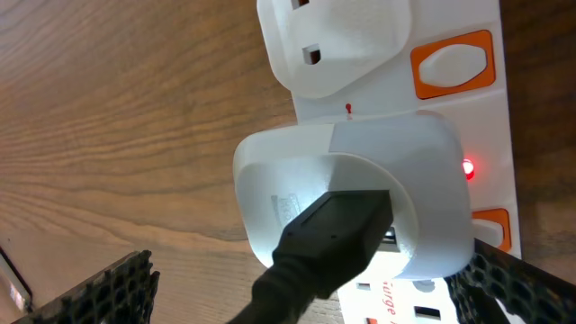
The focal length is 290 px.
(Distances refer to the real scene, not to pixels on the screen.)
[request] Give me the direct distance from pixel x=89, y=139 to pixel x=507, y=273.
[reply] about 271 mm
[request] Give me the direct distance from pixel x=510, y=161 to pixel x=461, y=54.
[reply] about 35 mm
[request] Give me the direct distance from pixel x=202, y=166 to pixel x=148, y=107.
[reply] about 54 mm
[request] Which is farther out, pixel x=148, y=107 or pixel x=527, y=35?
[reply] pixel x=148, y=107
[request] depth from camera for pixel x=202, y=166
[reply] about 179 mm
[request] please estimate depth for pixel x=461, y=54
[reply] about 81 mm
